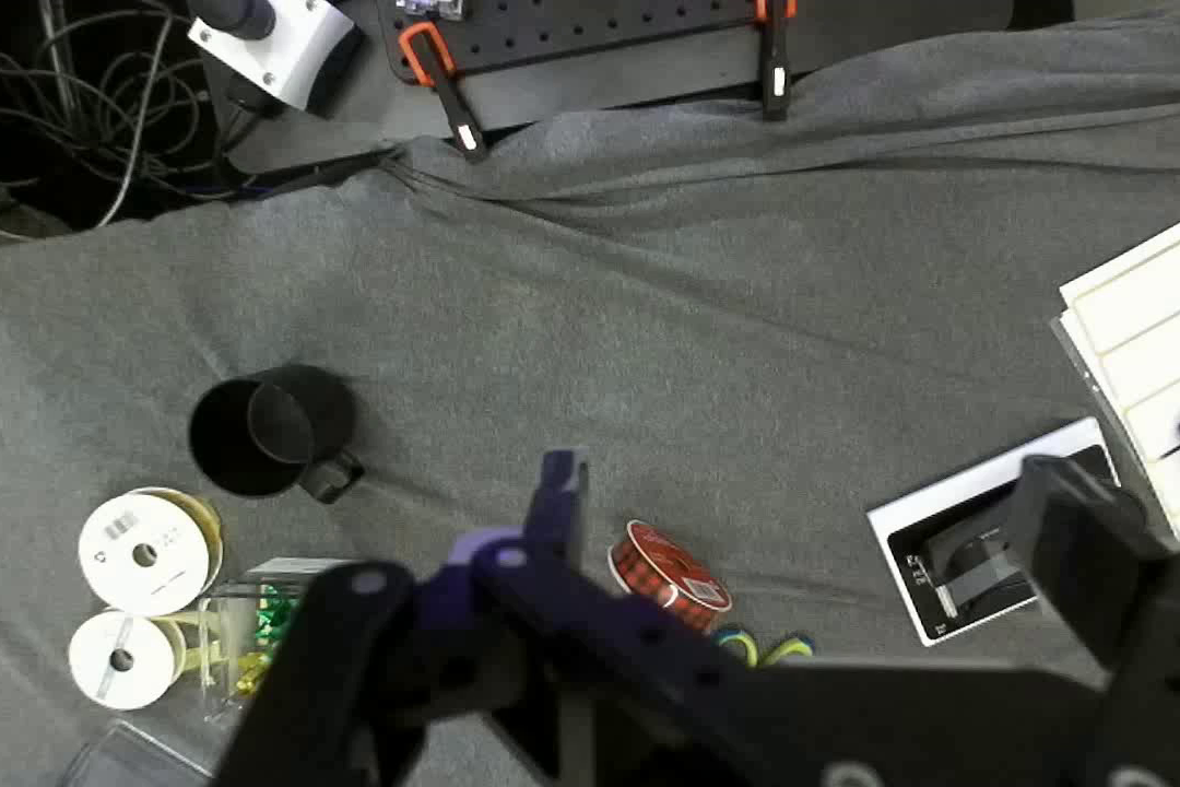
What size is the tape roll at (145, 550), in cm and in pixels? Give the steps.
Physical span ≈ 10.0 cm
Edge pixels: (116, 498), (172, 612)
Span in the image = √((172 - 116)² + (612 - 498)²) = 127 px
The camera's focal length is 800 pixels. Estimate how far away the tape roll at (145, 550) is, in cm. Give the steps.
Depth = focal length × physical span / span in the image = 800 × 10.0 / 127 = 63.0 cm
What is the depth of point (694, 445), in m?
0.646
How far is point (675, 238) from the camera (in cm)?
62.3
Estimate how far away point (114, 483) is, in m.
0.644
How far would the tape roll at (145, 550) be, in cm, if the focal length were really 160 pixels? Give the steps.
Depth = focal length × physical span / span in the image = 160 × 10.0 / 127 = 12.6 cm
